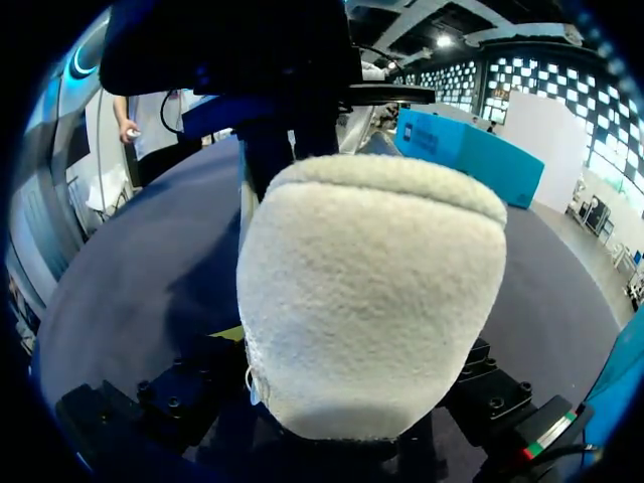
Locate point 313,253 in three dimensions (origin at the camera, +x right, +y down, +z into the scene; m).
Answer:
(-0.005, 0.001, 0.044)

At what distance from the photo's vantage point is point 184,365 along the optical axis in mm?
52

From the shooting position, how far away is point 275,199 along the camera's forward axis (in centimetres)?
4.6

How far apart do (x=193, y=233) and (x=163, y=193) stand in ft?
0.65

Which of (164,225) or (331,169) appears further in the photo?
(164,225)

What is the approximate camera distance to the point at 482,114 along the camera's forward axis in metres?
4.09

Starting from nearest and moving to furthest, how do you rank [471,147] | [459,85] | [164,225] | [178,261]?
1. [178,261]
2. [164,225]
3. [471,147]
4. [459,85]

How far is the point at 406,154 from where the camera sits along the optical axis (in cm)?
53.7

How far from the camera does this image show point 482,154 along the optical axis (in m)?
0.30

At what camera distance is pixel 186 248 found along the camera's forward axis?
18.0cm

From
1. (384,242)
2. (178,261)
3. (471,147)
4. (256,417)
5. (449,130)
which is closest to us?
(384,242)

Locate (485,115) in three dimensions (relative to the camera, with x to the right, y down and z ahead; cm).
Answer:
(426.3, -377.2, 403.0)

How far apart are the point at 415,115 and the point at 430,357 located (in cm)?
59.0

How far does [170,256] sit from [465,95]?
23.472ft

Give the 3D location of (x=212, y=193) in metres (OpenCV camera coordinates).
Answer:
(-0.190, -0.082, 0.279)

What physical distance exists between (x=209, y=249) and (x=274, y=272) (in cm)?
17.4

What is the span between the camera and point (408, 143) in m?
0.52

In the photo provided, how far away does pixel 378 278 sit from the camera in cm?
4.2

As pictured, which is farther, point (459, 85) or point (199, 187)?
point (459, 85)

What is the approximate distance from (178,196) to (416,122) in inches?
21.97

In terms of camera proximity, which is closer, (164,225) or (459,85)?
(164,225)

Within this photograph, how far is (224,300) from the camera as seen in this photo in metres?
0.14

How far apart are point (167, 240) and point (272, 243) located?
8.86 inches
